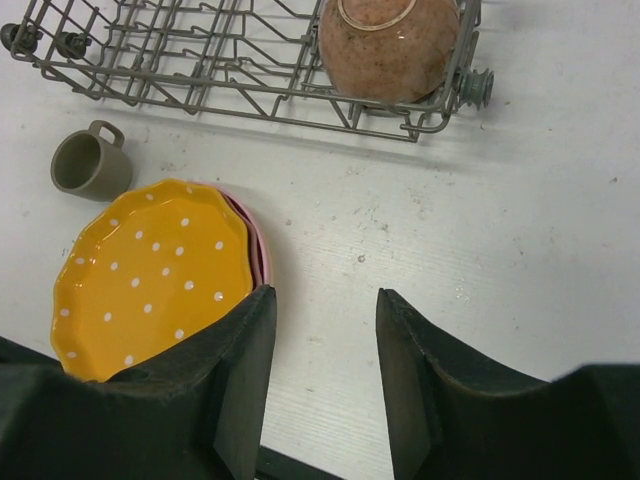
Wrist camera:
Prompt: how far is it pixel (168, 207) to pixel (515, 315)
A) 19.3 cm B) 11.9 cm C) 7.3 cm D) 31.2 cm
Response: D)

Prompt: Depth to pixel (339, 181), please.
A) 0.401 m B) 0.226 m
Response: A)

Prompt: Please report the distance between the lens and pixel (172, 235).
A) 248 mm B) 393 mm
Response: B)

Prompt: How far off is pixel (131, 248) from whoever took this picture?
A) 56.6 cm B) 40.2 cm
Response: B)

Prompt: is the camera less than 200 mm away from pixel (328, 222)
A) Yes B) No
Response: B)

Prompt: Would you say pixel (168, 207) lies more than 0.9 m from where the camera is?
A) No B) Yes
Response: A)

